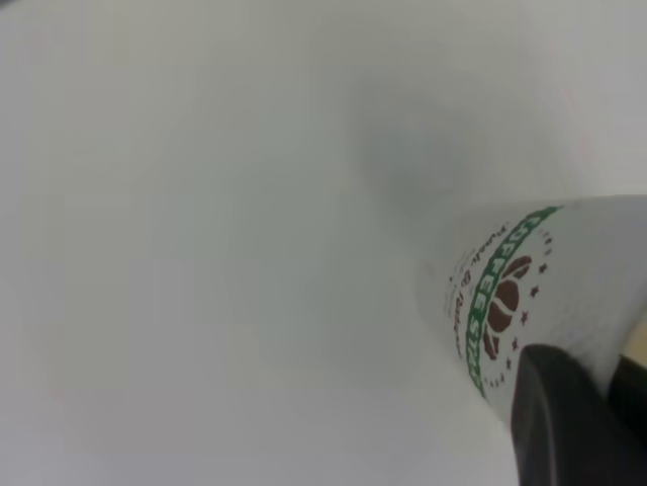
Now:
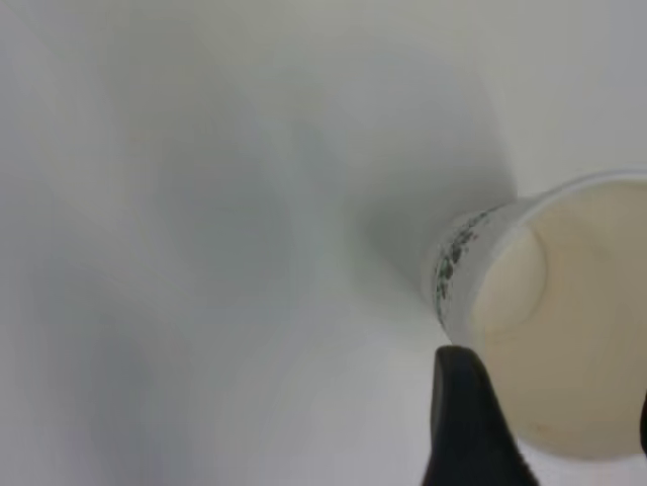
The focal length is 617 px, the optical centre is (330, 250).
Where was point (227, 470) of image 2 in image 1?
out of view
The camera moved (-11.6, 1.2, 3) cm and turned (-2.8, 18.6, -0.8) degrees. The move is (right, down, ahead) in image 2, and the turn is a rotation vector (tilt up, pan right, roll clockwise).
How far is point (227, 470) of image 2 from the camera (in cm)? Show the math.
Match in image 1: out of view, so can't triangulate
Depth by eye ≈ 32.6 cm
